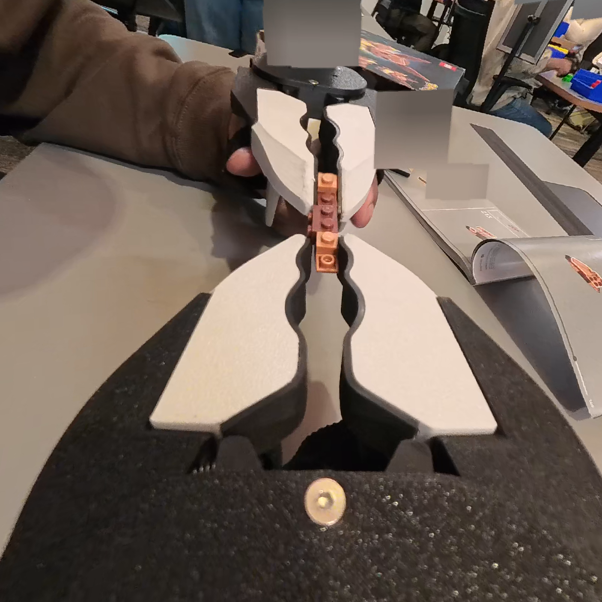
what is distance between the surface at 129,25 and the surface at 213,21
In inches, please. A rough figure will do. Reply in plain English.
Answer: The 3D distance between the surface at 129,25 and the surface at 213,21 comes to 27 inches.
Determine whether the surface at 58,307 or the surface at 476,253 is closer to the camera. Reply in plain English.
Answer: For the surface at 58,307 versus the surface at 476,253, closer to the camera is the surface at 58,307.
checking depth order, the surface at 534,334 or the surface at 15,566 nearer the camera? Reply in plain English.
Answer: Measured from the camera, the closer of the surface at 534,334 and the surface at 15,566 is the surface at 15,566.
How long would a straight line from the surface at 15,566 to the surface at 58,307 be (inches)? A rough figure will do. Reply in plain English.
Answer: The vector from the surface at 15,566 to the surface at 58,307 has a length of 8 inches.
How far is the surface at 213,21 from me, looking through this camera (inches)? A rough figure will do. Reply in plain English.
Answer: Measured from the camera, the surface at 213,21 is 36 inches away.
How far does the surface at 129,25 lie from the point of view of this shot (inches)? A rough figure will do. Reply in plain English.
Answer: Judging by eye, the surface at 129,25 is 16 inches from the camera.
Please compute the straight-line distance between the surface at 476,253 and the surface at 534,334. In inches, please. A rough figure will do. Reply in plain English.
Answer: The distance from the surface at 476,253 to the surface at 534,334 is 3 inches.
